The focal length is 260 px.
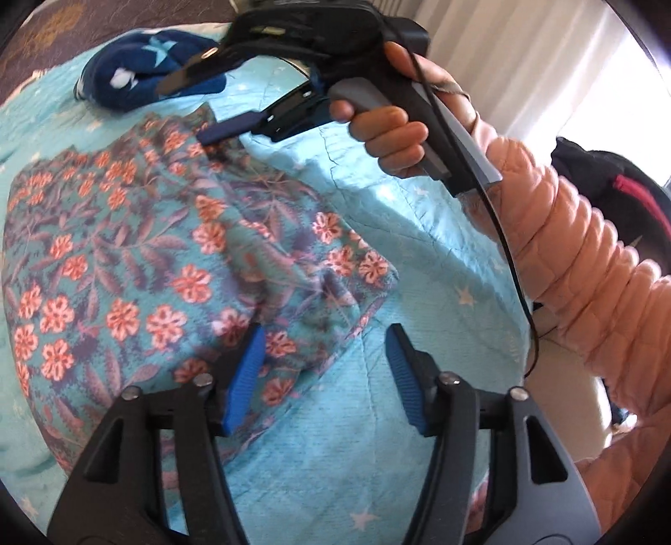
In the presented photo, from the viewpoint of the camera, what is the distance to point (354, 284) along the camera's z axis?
0.595 ft

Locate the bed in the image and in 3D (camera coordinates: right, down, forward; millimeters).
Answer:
[420, 235], at (106, -33, 272)

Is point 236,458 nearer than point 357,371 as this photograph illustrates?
Yes

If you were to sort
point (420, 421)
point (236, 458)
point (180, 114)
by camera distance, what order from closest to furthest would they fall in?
point (420, 421), point (236, 458), point (180, 114)

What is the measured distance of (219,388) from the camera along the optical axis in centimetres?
7.4

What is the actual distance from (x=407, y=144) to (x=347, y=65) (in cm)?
6.1

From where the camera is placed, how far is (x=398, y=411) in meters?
0.160

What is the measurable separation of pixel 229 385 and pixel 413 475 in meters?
0.159

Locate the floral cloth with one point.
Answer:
[139,260]

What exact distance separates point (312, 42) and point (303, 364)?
0.621 ft

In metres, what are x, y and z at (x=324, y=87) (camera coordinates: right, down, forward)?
(0.000, -0.111, 0.134)

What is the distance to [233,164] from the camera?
204mm

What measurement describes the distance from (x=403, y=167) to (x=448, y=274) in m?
0.147

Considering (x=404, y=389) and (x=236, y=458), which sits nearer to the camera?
(x=404, y=389)

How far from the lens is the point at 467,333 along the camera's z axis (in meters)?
0.214

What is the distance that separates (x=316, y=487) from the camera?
11.1 cm

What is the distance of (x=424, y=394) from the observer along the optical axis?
0.074 m

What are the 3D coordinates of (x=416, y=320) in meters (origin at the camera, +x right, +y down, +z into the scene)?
(0.078, 0.046, 0.205)

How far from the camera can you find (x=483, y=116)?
69.4 centimetres
